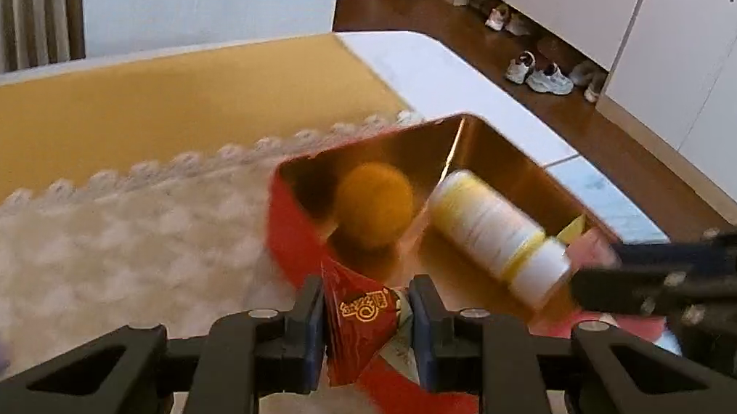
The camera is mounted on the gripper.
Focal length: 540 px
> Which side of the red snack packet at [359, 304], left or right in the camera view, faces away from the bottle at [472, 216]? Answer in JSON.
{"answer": "left"}
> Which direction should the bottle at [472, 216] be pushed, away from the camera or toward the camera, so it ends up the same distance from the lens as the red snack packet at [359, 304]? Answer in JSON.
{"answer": "toward the camera"}
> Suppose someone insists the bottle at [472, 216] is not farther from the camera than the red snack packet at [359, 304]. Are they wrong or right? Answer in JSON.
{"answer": "wrong"}
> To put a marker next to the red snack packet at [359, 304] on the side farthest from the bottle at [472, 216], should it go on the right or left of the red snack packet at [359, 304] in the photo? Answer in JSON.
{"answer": "left"}
